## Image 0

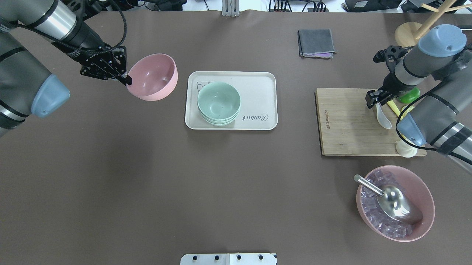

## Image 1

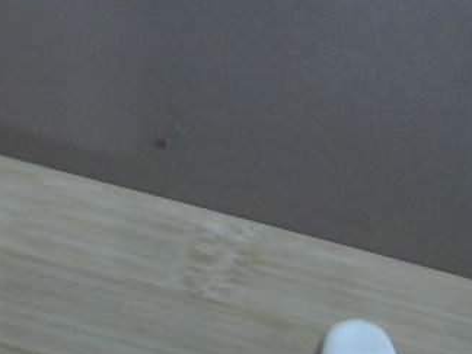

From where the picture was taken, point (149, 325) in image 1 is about 15.7 centimeters away.
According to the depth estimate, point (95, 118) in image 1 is 17.6 centimeters from the camera.
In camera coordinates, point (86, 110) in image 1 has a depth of 17.6 centimeters.
